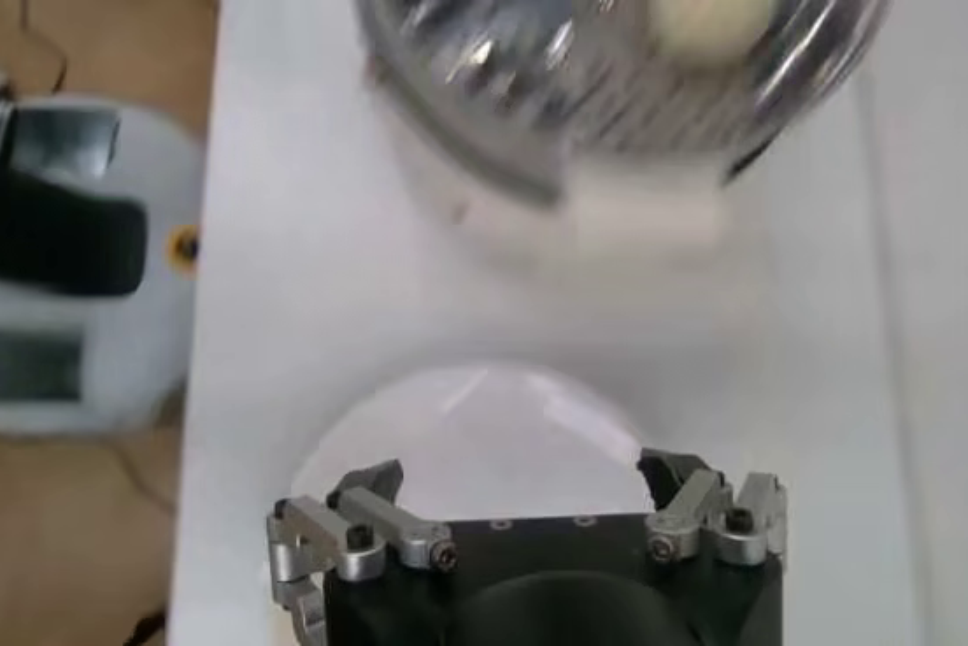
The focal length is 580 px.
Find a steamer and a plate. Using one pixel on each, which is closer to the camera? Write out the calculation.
Steamer: at (609, 88), depth: about 36.0 cm
Plate: at (470, 430), depth: about 45.3 cm
Comparison: 36.0 < 45.3
Answer: steamer
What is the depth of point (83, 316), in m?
0.921
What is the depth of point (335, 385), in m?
0.460
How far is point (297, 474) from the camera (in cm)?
42.1
